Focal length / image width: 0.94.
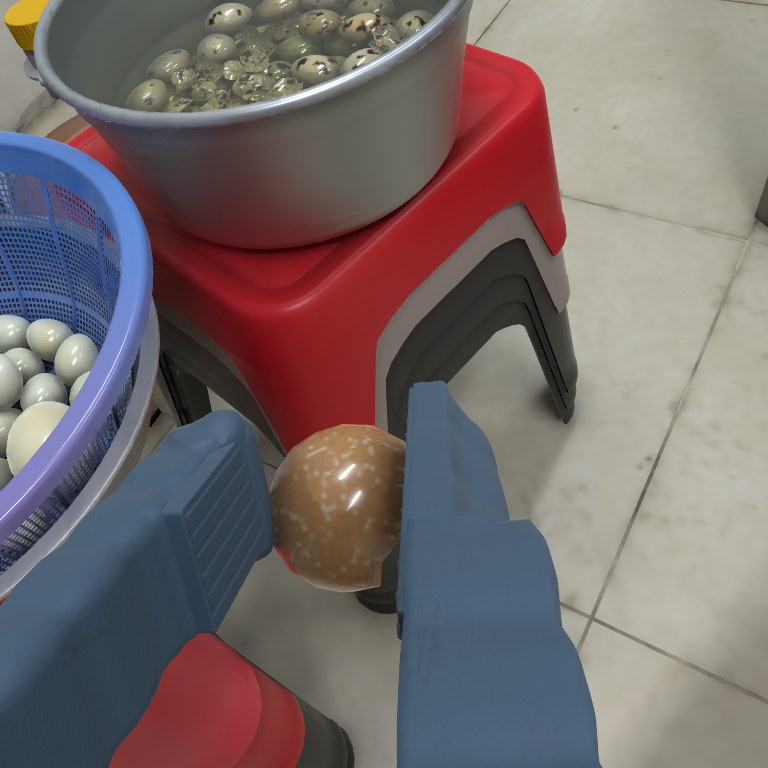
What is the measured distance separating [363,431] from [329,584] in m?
0.040

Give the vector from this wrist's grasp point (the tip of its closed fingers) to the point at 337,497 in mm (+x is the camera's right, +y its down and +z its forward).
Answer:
(-20, 11, -16)

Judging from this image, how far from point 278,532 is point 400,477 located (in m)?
0.034

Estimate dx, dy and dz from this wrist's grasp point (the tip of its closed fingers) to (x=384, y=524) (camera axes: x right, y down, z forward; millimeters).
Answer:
(-8, 18, -15)

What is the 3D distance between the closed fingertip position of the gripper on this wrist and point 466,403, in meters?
0.608

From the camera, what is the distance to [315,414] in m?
0.445

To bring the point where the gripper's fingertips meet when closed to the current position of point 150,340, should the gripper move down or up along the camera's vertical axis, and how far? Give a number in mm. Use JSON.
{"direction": "up", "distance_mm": 37}

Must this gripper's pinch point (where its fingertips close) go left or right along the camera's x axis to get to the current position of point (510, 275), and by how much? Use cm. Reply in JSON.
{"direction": "right", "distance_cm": 8.6}

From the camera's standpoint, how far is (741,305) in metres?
0.810

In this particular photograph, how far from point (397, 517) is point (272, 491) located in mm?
34

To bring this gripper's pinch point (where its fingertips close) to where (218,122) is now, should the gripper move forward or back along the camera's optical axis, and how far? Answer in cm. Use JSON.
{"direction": "forward", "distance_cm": 12.2}

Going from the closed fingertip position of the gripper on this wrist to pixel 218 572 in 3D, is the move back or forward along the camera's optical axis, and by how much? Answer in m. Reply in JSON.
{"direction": "back", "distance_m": 0.033}

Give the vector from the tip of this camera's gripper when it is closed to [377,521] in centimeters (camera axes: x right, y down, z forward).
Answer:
(-1.0, 1.7, -1.6)

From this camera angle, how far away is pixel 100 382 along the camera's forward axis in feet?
0.879

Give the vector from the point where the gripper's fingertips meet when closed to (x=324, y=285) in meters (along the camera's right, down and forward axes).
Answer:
(-0.041, -0.070, 0.199)

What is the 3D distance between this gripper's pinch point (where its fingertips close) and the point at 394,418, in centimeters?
31.1

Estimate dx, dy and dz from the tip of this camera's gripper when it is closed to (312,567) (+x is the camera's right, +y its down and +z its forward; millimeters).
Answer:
(-26, 30, -10)

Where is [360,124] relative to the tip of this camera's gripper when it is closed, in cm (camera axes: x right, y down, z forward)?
(-1.9, -13.9, 14.9)

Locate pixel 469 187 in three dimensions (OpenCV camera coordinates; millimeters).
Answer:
(52, -120, 441)

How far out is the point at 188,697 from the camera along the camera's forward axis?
37.8cm
